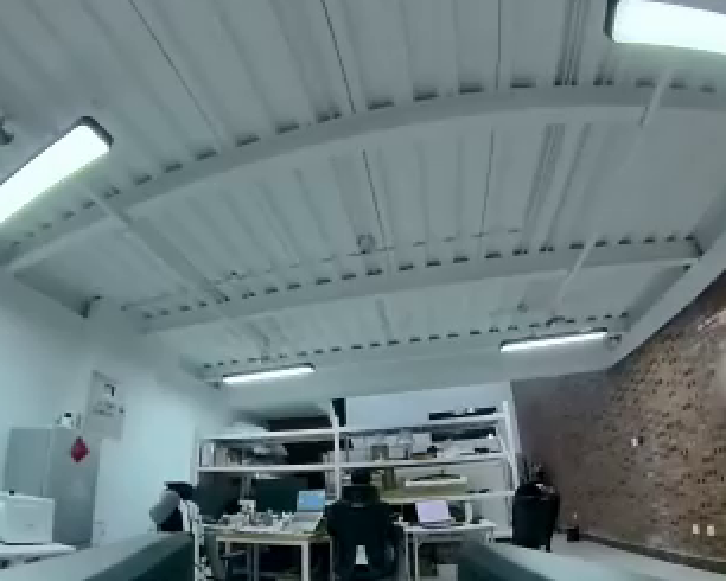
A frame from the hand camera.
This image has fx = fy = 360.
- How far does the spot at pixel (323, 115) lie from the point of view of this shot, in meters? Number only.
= 1.81
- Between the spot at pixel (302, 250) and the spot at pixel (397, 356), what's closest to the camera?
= spot at pixel (302, 250)
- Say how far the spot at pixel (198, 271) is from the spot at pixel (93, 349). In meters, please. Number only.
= 1.19
